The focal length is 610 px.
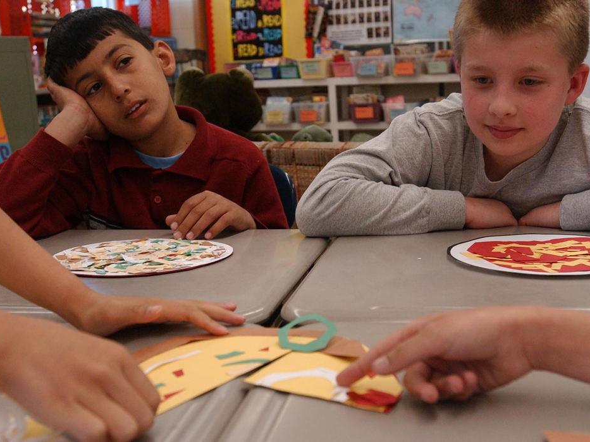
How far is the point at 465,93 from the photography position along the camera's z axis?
102 centimetres

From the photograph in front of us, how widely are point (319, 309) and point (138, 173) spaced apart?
816 mm

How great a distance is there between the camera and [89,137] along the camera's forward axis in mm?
1398

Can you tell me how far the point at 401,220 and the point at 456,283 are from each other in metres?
0.28

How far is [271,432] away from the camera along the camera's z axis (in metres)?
0.43

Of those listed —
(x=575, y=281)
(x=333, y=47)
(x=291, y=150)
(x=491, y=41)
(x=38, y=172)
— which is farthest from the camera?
(x=333, y=47)

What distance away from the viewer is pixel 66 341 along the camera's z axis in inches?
15.3

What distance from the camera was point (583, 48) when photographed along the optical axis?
1.00 meters

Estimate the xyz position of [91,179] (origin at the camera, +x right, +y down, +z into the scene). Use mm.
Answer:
(-453, -94, 1357)

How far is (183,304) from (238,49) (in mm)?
4066

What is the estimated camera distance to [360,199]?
3.36ft

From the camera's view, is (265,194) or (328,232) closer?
(328,232)

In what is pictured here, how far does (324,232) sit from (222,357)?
520 mm

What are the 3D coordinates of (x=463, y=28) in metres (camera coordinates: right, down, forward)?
(0.28, -0.32, 1.01)

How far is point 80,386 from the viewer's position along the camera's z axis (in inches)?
14.8

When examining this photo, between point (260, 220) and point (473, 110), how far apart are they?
54 centimetres

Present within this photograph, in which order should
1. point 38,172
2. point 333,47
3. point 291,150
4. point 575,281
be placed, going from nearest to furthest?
1. point 575,281
2. point 38,172
3. point 291,150
4. point 333,47

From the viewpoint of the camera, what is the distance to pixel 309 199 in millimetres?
1052

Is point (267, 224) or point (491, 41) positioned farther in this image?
point (267, 224)

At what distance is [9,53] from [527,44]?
240 centimetres

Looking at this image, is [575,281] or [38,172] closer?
[575,281]

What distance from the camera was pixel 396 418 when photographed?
44 centimetres

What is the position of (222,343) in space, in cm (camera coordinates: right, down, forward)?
(-7, 12, 59)
